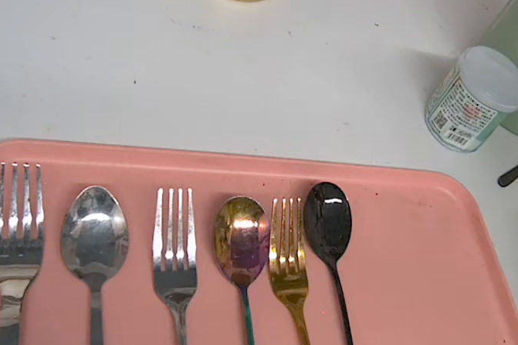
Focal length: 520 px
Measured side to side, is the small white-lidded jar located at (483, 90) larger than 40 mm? yep
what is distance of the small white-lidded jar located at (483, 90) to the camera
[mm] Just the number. 452
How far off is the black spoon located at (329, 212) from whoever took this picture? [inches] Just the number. 14.7
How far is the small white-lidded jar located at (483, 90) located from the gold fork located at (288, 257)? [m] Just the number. 0.225
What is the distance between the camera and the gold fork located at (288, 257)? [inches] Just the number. 14.3
